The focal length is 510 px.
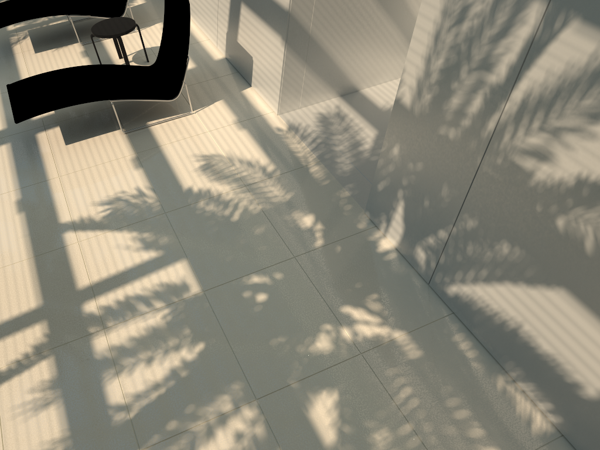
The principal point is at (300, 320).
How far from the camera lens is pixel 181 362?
3736 millimetres

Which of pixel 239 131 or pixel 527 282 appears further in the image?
pixel 239 131

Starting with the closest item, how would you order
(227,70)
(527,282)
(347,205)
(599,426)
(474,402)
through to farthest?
(599,426)
(527,282)
(474,402)
(347,205)
(227,70)

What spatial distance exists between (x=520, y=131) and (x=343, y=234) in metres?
1.80

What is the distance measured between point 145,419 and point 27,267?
203 cm

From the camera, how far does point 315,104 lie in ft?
19.4

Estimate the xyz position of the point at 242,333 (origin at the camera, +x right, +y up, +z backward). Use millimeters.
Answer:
(-437, -103, -3870)

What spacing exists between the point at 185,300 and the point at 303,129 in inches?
103

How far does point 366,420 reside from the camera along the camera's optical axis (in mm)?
3357

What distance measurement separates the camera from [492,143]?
3.19 meters

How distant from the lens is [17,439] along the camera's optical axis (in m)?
3.42

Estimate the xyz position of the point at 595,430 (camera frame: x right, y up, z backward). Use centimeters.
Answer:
(173, -65, -299)

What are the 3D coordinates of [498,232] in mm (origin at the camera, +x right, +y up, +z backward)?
(1286, 563, -3302)

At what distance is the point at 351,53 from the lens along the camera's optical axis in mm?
5671

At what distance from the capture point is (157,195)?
197 inches

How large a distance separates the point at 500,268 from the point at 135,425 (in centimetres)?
264

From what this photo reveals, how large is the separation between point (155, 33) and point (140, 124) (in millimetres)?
2511

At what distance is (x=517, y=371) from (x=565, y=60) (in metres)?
1.86

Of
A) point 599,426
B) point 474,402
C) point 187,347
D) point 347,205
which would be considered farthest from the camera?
point 347,205

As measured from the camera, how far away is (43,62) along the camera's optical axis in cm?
703

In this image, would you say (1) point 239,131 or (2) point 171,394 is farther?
(1) point 239,131

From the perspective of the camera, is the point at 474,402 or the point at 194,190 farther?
the point at 194,190

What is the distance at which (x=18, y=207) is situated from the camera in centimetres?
502
